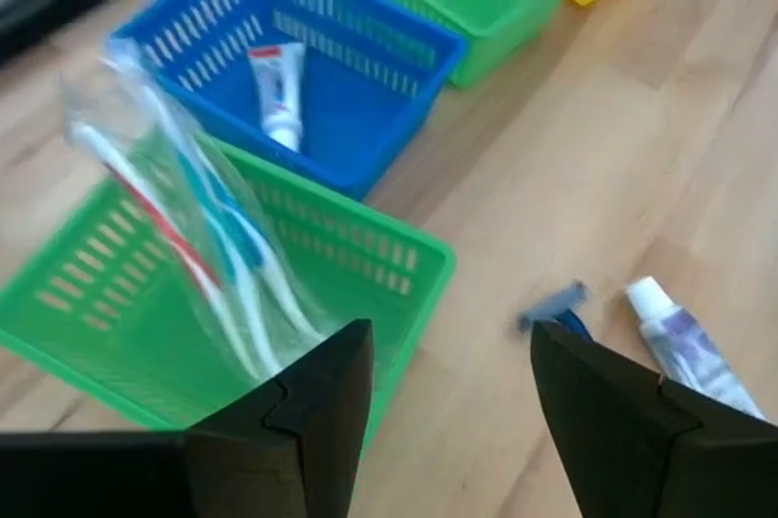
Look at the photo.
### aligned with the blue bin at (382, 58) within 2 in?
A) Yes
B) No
B)

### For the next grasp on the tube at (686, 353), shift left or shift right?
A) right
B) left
A)

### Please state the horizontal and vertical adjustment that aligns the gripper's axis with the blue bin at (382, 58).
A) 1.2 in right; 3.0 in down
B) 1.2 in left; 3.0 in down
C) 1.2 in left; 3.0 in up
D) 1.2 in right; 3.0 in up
C)

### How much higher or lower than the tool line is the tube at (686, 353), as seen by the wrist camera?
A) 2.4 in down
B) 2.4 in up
A)

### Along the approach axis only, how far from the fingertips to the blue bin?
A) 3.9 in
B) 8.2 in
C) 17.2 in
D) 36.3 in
B)

